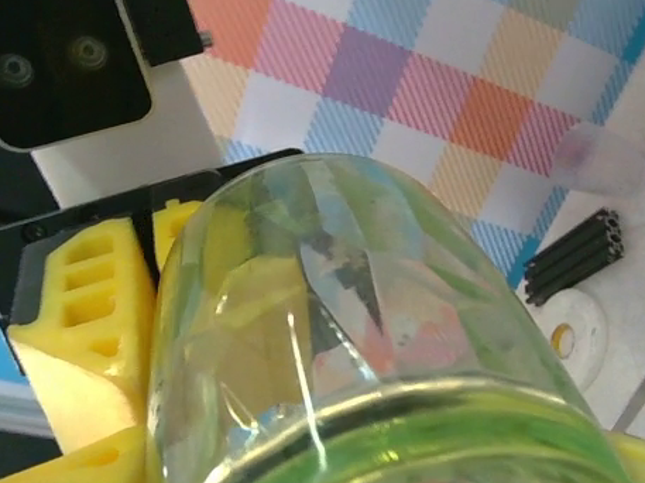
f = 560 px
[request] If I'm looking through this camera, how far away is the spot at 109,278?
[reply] around 122 mm
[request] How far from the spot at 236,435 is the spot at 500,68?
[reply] around 707 mm
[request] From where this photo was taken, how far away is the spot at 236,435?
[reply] around 58 mm
